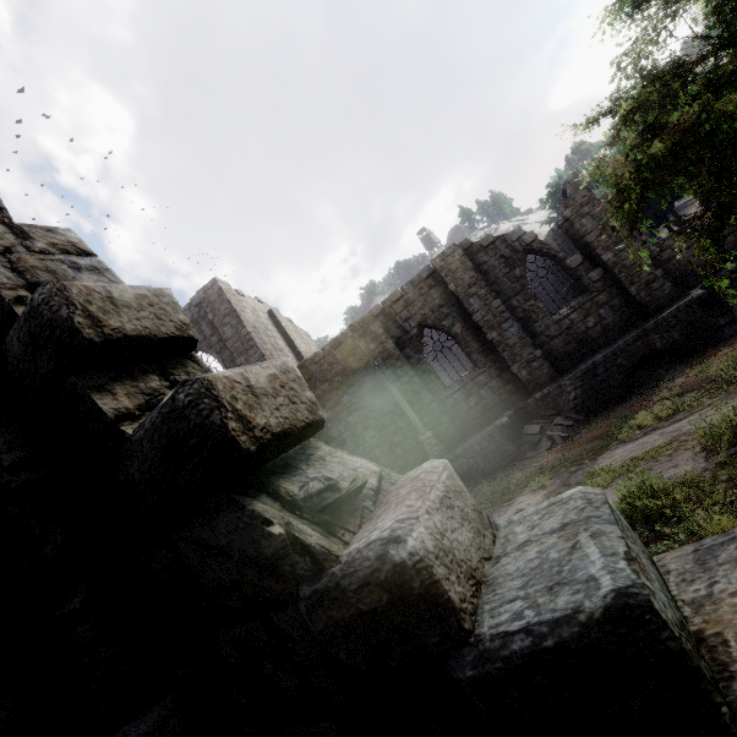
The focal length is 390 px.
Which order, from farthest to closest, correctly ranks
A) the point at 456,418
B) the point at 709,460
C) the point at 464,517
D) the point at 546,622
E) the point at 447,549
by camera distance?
the point at 456,418 > the point at 709,460 > the point at 464,517 > the point at 447,549 > the point at 546,622

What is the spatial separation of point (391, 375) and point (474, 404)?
3.79 metres

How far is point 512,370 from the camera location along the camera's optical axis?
53.2ft

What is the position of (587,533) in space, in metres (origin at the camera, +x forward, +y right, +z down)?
(1.48, 0.82, 0.62)

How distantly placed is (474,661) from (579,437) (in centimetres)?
1332

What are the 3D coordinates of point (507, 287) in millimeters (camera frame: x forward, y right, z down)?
(16651, 5883, -3444)

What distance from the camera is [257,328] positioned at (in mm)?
19776

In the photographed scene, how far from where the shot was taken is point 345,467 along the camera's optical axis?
2135 mm

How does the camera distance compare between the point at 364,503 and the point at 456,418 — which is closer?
the point at 364,503

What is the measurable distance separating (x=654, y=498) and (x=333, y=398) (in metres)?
12.8

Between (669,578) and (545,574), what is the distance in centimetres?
62

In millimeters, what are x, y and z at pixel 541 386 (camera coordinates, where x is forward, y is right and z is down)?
(16044, 7062, 728)

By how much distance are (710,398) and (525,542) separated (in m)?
11.3

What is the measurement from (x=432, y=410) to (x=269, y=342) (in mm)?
9677

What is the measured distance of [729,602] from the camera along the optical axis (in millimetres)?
1360

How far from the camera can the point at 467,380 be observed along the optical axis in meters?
17.0

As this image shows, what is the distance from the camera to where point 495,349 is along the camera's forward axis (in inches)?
658

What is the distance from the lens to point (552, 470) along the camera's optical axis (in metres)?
11.5

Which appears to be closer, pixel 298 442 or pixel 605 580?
pixel 605 580

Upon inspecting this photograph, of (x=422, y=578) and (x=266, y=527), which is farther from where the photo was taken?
(x=266, y=527)

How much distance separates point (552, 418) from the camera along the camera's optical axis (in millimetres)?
14769

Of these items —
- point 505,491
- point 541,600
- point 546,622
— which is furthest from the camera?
point 505,491

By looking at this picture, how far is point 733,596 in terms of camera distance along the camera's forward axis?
137 centimetres
